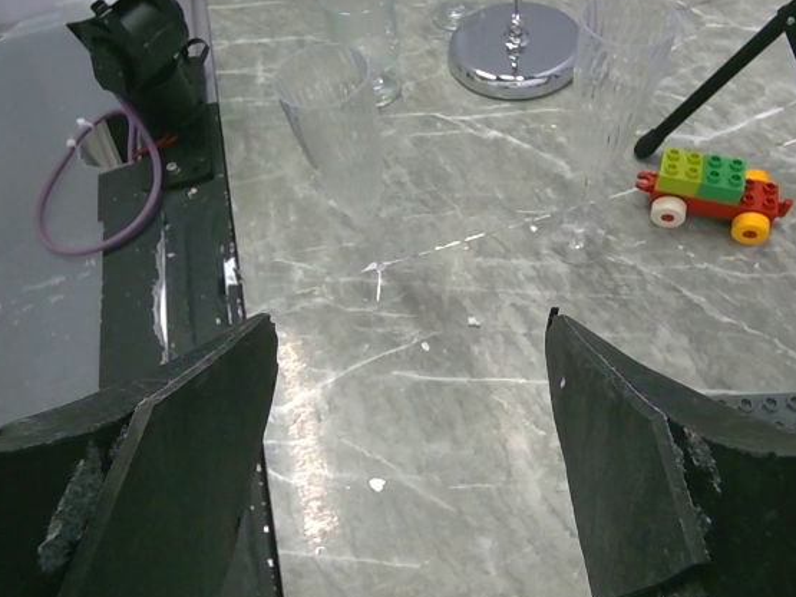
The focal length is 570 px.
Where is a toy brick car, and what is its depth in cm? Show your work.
Location: (700, 184)
Opposite edges: (637, 179), (788, 211)
Apparent size = √((788 − 637)² + (211 − 179)²) = 154 px
Physical size ≈ 12.1 cm
Depth = focal length × physical size ÷ apparent size = 570 × 12.1 ÷ 154 = 44.8 cm
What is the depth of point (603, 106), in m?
0.355
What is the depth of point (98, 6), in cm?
46.8
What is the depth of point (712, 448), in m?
0.065
